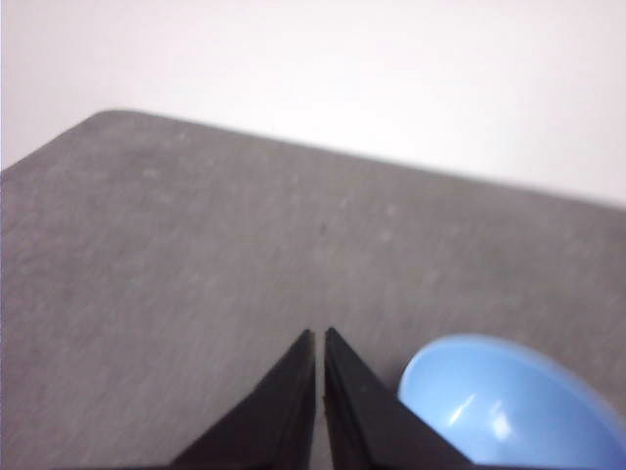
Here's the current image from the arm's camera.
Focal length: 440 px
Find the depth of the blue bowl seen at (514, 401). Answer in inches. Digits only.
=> 12.0
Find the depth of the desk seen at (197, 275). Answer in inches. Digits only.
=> 15.1
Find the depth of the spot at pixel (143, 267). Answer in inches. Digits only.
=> 14.8
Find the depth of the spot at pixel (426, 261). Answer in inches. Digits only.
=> 19.2
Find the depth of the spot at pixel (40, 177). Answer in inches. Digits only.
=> 18.5
